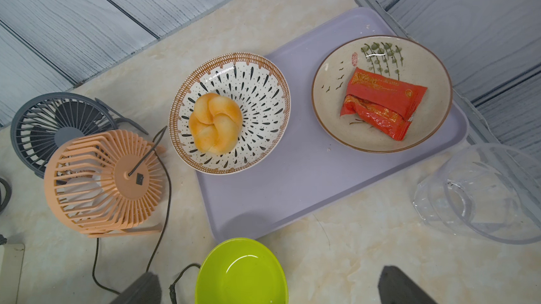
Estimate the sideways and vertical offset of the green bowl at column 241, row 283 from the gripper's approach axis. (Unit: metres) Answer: 0.03m left / 0.18m down
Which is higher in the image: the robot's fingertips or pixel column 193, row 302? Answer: the robot's fingertips
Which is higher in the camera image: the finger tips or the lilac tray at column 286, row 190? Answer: the lilac tray at column 286, row 190
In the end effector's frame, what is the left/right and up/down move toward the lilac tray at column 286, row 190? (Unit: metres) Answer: 0.04m right / 0.09m down
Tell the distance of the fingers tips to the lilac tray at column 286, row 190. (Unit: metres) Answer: approximately 0.22m
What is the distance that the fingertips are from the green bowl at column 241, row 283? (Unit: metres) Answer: approximately 0.22m
